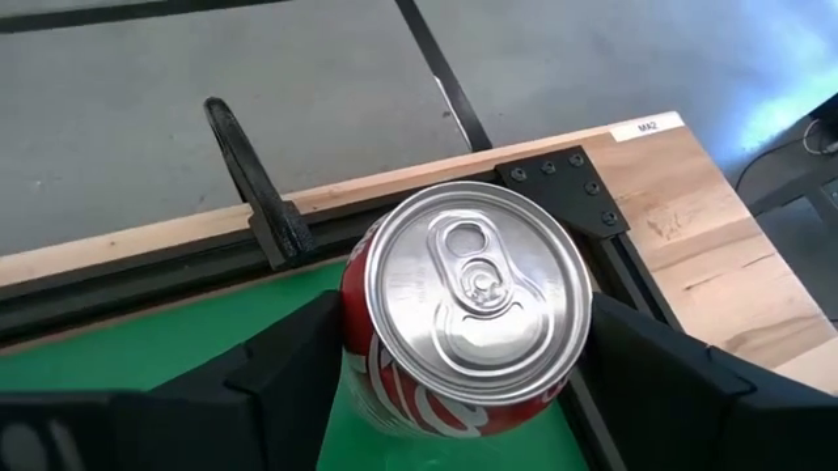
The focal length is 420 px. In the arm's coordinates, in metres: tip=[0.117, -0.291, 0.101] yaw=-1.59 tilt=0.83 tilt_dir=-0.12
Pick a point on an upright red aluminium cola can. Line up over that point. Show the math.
Upright red aluminium cola can: at (465, 308)
Going straight down, the gripper lands at: (465, 309)
Error right in the image ≈ -0.003 m
Error up in the image ≈ -0.004 m
Image right, in the arm's axes = (cos(yaw), sin(yaw)) = (cos(-1.59), sin(-1.59)) = (-0.019, -1.000)
Image up, in the arm's axes = (-sin(yaw), cos(yaw)) = (1.000, -0.019)
Move = error right × image right + error up × image up = -0.003 × (-0.019, -1.000) + (-0.004) × (1.000, -0.019) = (-0.004, 0.003) m
Target = tip + move = (0.117, -0.291) + (-0.004, 0.003) = (0.113, -0.288) m
Length of the move = √((-0.004)² + 0.003²) = 0.005 m
Lined up before moving (within 0.02 m)? 0.005 < 0.02, so yes
